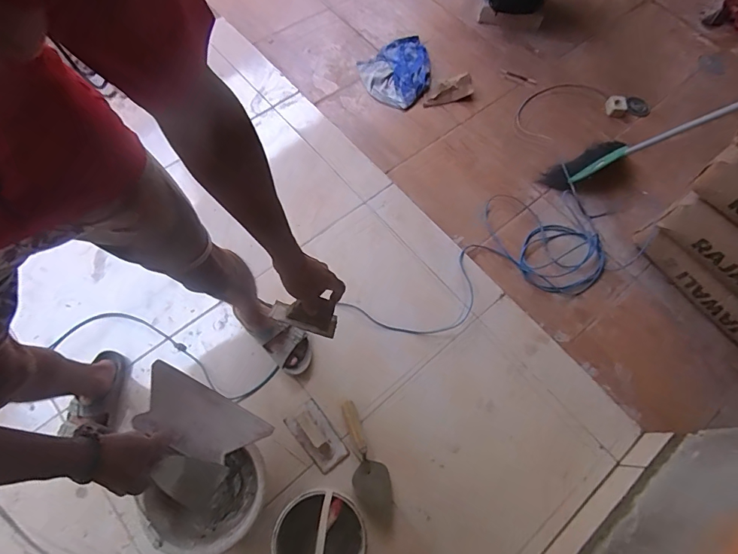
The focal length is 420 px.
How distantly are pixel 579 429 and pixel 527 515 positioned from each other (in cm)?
25.3

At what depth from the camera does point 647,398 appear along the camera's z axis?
43.93 inches

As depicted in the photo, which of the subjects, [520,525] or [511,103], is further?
[511,103]

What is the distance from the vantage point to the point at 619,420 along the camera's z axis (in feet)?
3.557

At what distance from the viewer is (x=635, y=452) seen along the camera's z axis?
1.042m

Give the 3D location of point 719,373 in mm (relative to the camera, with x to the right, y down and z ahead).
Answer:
(954, 263, 1148)

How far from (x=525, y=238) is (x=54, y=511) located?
1.398 meters

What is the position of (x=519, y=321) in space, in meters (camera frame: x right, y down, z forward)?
(0.420, 0.125, 1.177)

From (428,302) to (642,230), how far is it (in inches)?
26.59

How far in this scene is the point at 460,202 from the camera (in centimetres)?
135.8

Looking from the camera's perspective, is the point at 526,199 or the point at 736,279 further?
the point at 526,199

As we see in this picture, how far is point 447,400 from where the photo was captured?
43.07 inches

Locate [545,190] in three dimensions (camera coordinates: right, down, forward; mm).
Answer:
(575, -283, 1372)

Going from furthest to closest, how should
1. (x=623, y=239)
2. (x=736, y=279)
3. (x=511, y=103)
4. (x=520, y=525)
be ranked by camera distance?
(x=511, y=103)
(x=623, y=239)
(x=736, y=279)
(x=520, y=525)

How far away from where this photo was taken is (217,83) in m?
0.396

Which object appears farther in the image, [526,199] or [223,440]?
[526,199]

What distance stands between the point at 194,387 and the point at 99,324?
596 millimetres

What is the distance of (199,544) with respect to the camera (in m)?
0.827

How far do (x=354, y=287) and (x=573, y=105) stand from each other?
42.47 inches

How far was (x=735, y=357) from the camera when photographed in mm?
1167

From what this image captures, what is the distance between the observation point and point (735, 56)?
1.567 meters

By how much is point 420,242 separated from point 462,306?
230 millimetres

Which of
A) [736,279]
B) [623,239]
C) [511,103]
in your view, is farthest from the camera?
[511,103]
